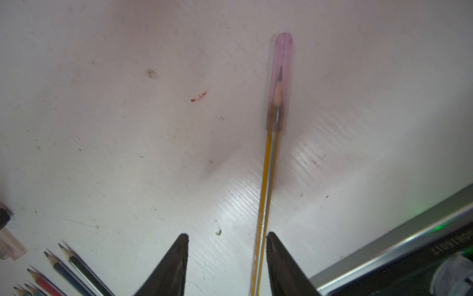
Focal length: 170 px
[request] How far is the yellow-striped pencil near (266, 179) beyond where the jaws currently end, along the gripper axis? Use a full sentence.
[reply] Moving straight along its axis, the tool tip reaches the level of the yellow-striped pencil near (266, 179) after 3.5 cm.
[request] How far away from the fingertips is the pink cover near (280, 77)? Use a full sentence.
[reply] From the fingertips, the distance to the pink cover near (280, 77) comes to 9.6 cm.
[request] What's the lateral misalignment of the yellow-striped pencil near (266, 179) relative to the jaws? Use a full sentence.
[reply] The arm's lateral step to align the jaws with the yellow-striped pencil near (266, 179) is 2.6 cm to the right.
[request] Determine the vertical component, in the gripper camera image, of the yellow-striped pencil near (266, 179)'s offset from the gripper's pointing line. Use a full sentence.
[reply] In the wrist view, the vertical jog that puts the tool tip in line with the yellow-striped pencil near (266, 179) is 1.5 cm up.
